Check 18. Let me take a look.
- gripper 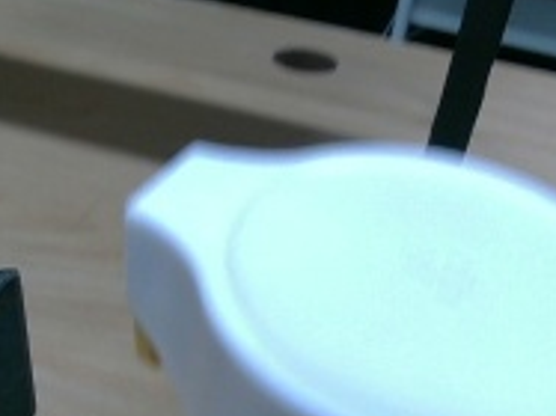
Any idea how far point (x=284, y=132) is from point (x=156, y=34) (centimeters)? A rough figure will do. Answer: ~17 cm
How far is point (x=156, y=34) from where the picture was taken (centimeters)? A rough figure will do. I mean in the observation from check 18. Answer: ~48 cm
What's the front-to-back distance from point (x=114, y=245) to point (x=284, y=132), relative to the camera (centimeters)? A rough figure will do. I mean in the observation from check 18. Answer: ~10 cm
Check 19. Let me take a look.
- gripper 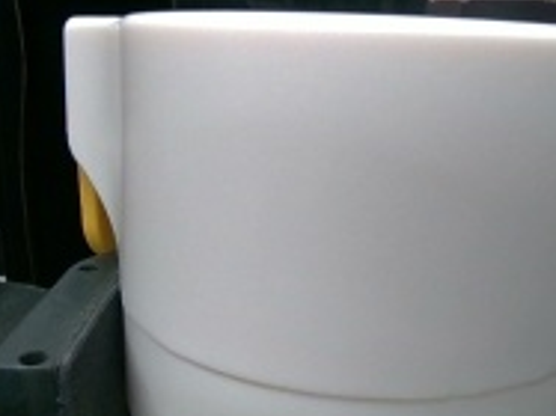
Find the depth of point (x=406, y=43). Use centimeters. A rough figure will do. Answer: ~6 cm
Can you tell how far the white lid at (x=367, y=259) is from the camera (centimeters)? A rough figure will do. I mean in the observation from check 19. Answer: ~6 cm
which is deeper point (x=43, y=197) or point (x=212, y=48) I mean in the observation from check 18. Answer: Point (x=212, y=48)
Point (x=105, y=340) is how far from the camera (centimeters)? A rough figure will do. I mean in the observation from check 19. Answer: ~8 cm
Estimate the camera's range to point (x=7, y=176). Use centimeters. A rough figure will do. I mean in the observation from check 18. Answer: ~30 cm
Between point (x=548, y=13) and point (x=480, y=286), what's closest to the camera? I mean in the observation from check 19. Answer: Point (x=480, y=286)
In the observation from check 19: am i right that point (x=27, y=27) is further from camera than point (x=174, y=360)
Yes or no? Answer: Yes
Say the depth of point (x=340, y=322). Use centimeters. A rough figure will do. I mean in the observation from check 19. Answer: ~6 cm
